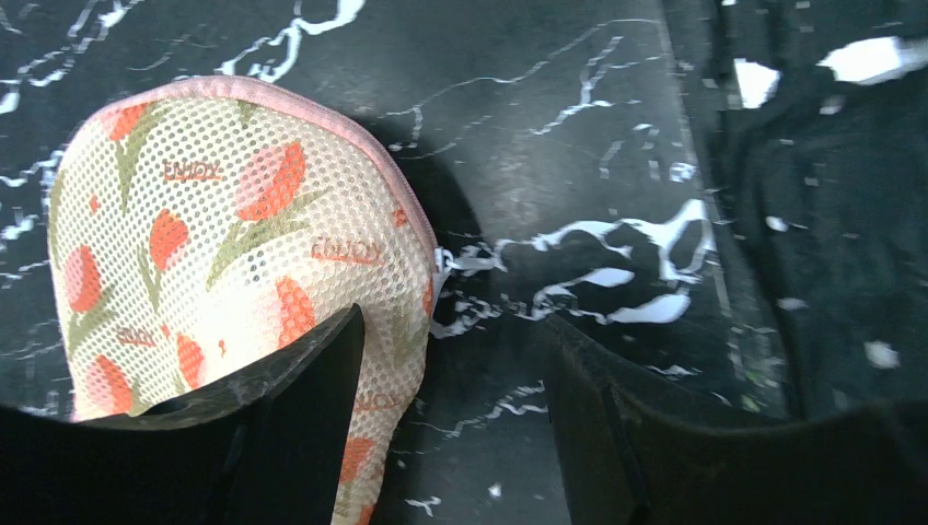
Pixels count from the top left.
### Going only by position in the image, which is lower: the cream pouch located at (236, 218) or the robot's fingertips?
The robot's fingertips.

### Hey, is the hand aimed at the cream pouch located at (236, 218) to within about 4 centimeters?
Nope.

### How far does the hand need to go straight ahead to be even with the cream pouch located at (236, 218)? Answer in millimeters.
25 millimeters.

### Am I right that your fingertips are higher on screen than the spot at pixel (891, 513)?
Yep.

